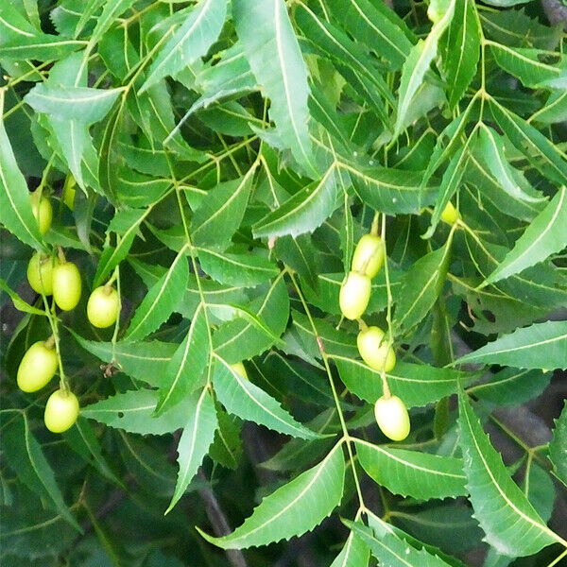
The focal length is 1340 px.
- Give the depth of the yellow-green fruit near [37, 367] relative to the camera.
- around 45.5 cm
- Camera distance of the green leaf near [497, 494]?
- around 38.8 cm
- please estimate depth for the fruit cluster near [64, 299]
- around 44.5 cm
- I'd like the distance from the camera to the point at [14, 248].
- around 47.2 cm
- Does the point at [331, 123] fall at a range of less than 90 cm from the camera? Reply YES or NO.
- YES
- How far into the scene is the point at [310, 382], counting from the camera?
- around 49.7 cm
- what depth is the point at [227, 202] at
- around 40.6 cm
